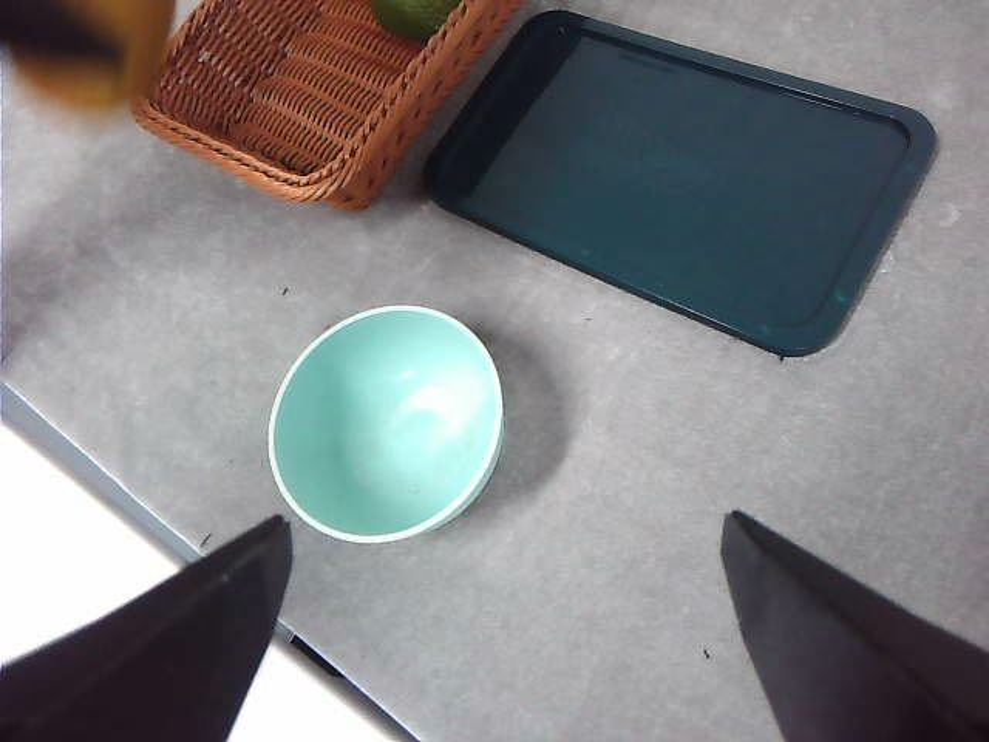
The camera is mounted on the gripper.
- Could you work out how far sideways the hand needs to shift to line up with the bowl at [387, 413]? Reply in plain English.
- The lateral move that lines the hand up with the bowl at [387, 413] is 6.9 cm left.
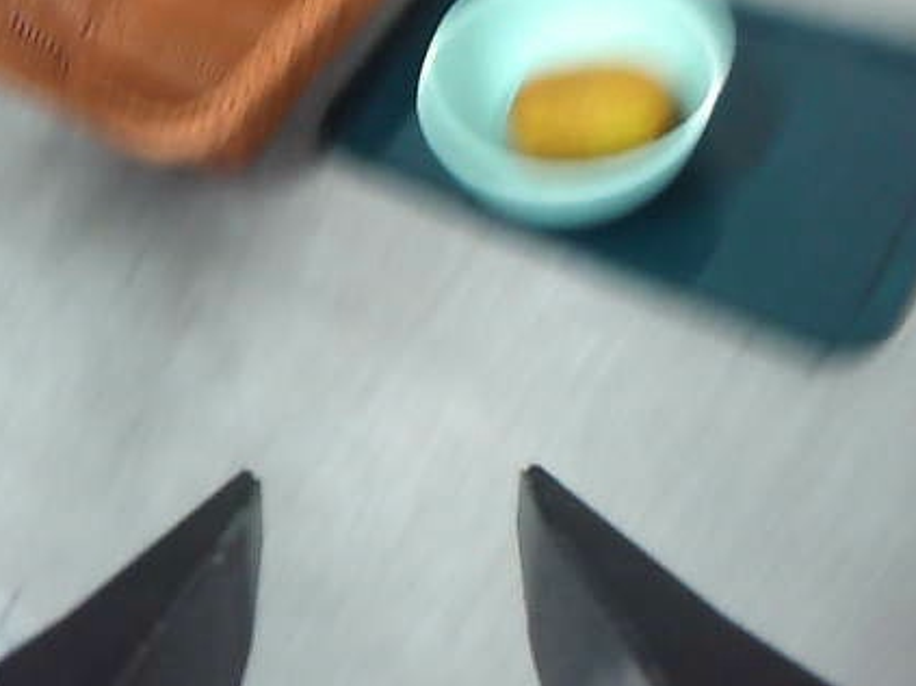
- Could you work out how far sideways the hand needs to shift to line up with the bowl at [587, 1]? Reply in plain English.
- The lateral move that lines the hand up with the bowl at [587, 1] is 8.8 cm right.
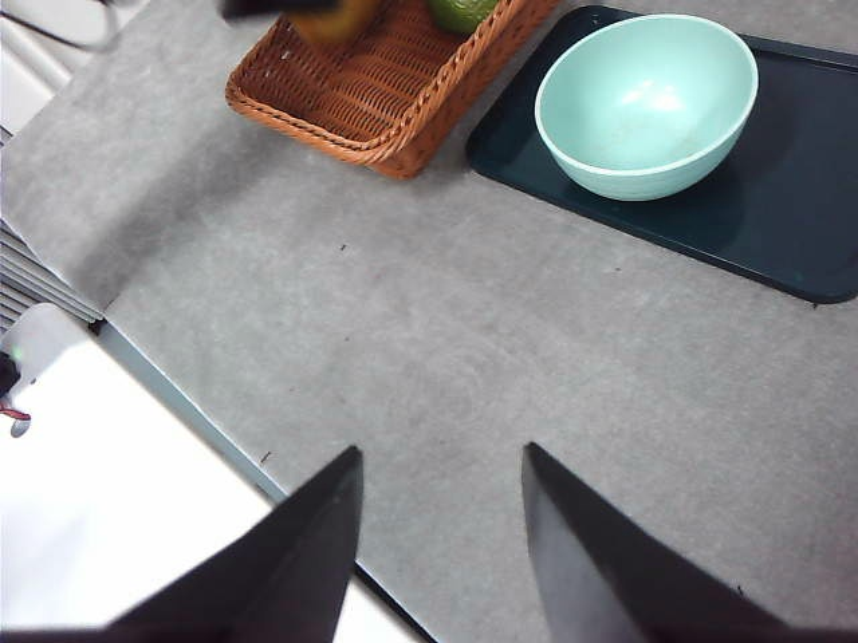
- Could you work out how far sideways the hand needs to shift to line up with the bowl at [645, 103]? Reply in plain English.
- The lateral move that lines the hand up with the bowl at [645, 103] is 13.5 cm right.
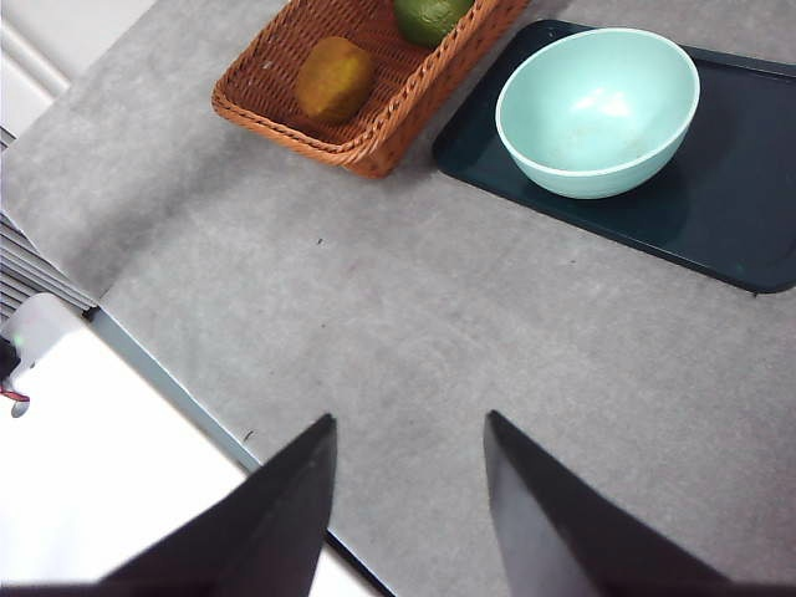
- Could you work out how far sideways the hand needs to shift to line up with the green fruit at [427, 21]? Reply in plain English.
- The lateral move that lines the hand up with the green fruit at [427, 21] is 1.6 cm right.
